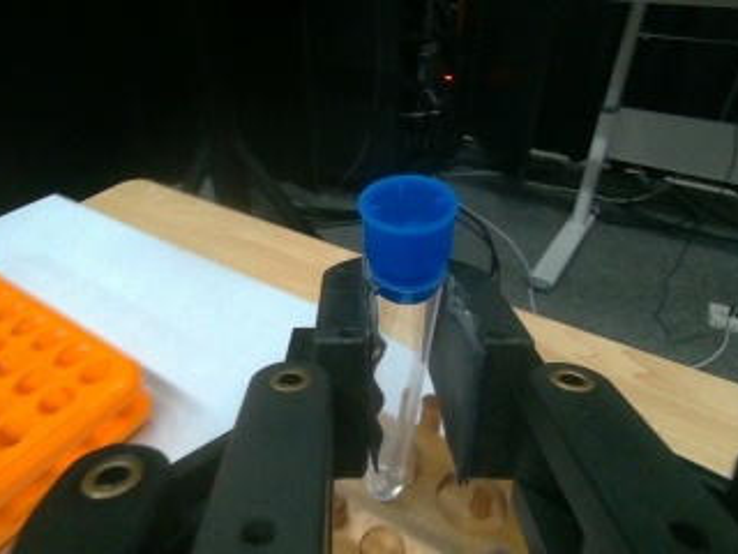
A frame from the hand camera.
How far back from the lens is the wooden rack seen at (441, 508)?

0.23 m

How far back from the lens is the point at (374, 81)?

1.42 m

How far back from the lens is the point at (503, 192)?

1.84 m

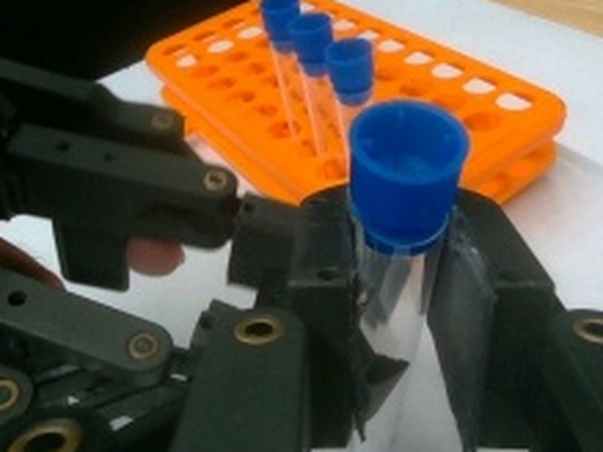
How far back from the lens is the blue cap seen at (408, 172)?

0.07 m

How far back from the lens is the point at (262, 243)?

0.14 m

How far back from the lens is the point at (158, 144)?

0.15 m

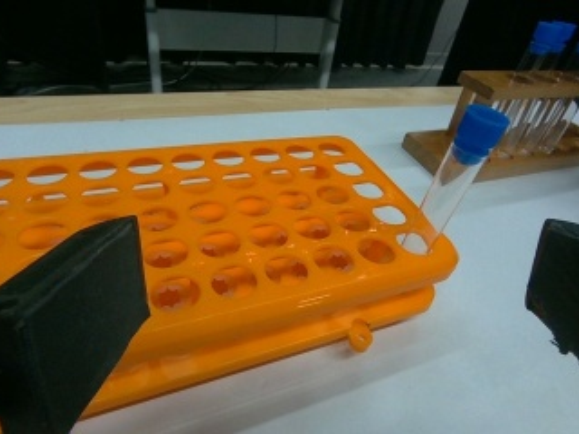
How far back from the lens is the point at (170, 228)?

0.18 m

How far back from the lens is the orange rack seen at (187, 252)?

0.17 m

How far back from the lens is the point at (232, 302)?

0.15 m

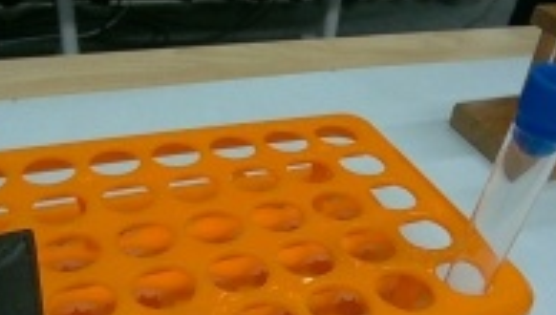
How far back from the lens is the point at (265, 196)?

0.22 m

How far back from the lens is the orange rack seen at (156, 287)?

0.18 m

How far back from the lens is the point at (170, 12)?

2.16 m

